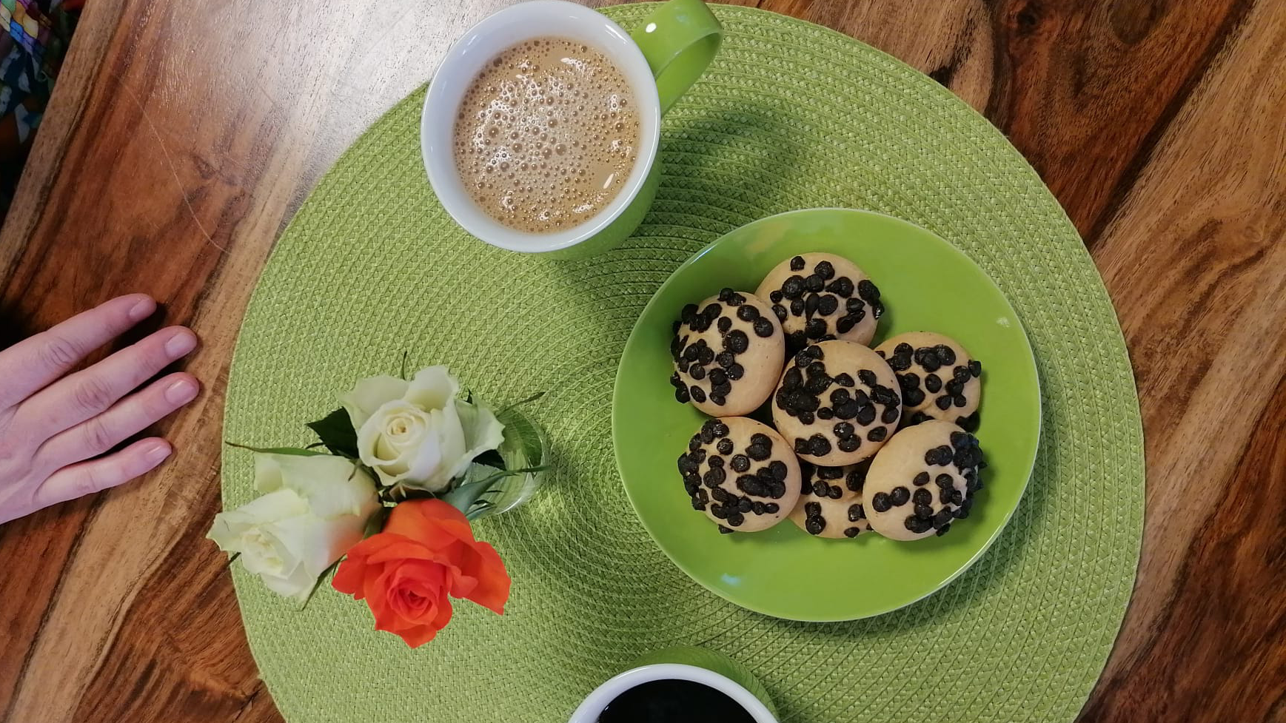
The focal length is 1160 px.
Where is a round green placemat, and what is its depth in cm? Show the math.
Location: (585, 531)
Edges: (253, 642), (1110, 317)
Apparent size = sqrt((1110 - 253)**2 + (642 - 317)**2) = 917 px
Real size ~ 38.5 cm
Distance = focal length * real size / apparent size = 1160 * 38.5 / 917 = 48.7 cm
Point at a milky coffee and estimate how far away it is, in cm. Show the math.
Location: (546, 135)
Edges: (506, 224), (585, 45)
Apparent size = sqrt((585 - 506)**2 + (224 - 45)**2) = 196 px
Real size ~ 7.3 cm
Distance = focal length * real size / apparent size = 1160 * 7.3 / 196 = 43.2 cm
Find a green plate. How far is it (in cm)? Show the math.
Location: (788, 549)
Edges: (679, 567), (977, 268)
Apparent size = sqrt((977 - 679)**2 + (567 - 268)**2) = 422 px
Real size ~ 16.5 cm
Distance = focal length * real size / apparent size = 1160 * 16.5 / 422 = 45.4 cm
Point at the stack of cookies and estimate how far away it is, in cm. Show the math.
Location: (824, 410)
Edges: (673, 333), (980, 487)
Apparent size = sqrt((980 - 673)**2 + (487 - 333)**2) = 343 px
Real size ~ 13.1 cm
Distance = focal length * real size / apparent size = 1160 * 13.1 / 343 = 44.3 cm
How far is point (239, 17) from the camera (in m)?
0.51
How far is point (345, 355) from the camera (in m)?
0.50
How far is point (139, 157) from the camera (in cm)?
51.3
